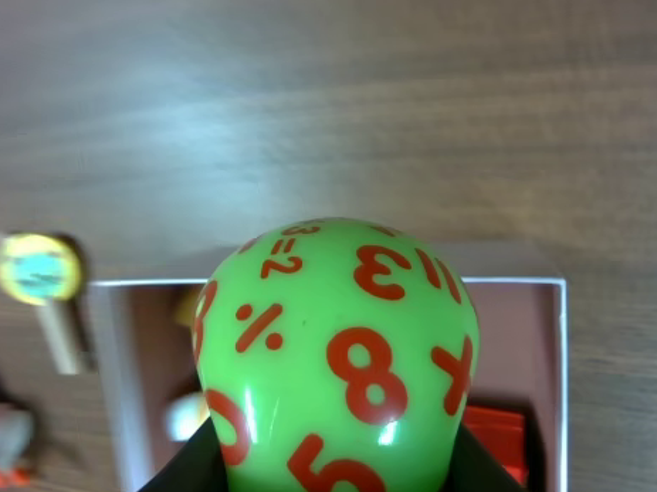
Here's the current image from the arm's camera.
**Question:** Please compare the ball seen at (341,358) and point (29,243) and say which is nearer to the camera.
[A] the ball seen at (341,358)
[B] point (29,243)
**Answer:** A

**Question:** Camera distance of point (345,82)?
[A] 0.132 metres
[B] 0.070 metres
[C] 0.037 metres
[D] 0.251 metres
**Answer:** D

**Question:** Check whether the distance from the camera to point (216,453) is below 0.1 metres.
[A] Yes
[B] No
**Answer:** A

**Question:** For point (588,170) and point (293,264), how much farther from the camera is the first?
[A] 0.240 metres
[B] 0.145 metres
**Answer:** B

**Question:** How far is point (539,420) from where the picture was taken?
[A] 0.379 metres
[B] 0.235 metres
**Answer:** B

**Question:** Tell me the distance from the viewpoint to point (653,268).
[A] 0.781 metres
[B] 0.219 metres
[C] 0.414 metres
[D] 1.474 metres
**Answer:** B

**Question:** Could you tell me how far apart the ball seen at (341,358) and point (653,268) really are?
[A] 0.410 metres
[B] 0.220 metres
**Answer:** B

